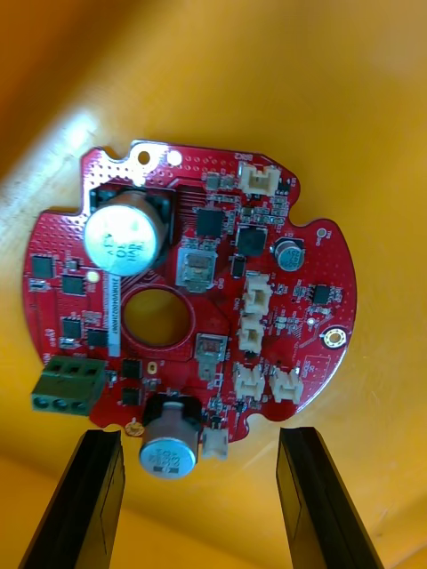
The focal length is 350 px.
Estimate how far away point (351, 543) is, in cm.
6.7
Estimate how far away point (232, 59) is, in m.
0.08
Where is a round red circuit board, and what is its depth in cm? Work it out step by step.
Pixel: (223, 293)
Edges: (37, 219), (326, 382)
Apparent size = sqrt((326 - 37)^2 + (382 - 219)^2) = 332 px
True size ≈ 9.1 cm
Depth = focal length * true size / apparent size = 350 * 9.1 / 332 = 9.6 cm
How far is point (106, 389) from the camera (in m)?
0.10
